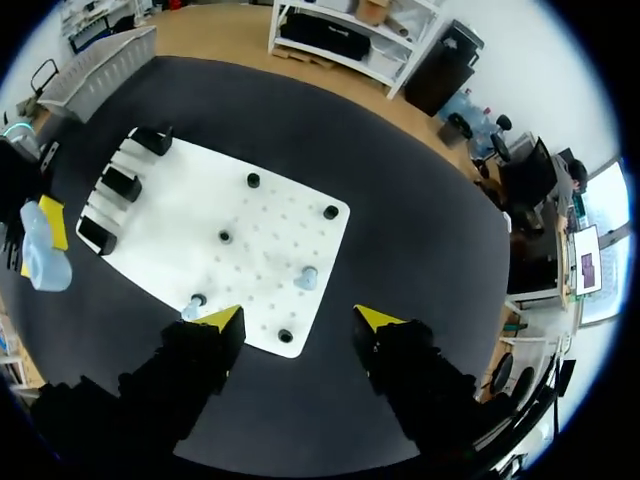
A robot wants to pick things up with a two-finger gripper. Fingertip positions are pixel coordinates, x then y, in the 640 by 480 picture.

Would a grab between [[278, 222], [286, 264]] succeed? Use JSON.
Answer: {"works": false, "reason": "misses"}

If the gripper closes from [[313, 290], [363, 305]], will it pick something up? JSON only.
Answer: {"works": false, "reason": "finger_hits_object"}

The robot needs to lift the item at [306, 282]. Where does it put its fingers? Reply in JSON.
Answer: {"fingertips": [[297, 259], [305, 301]]}

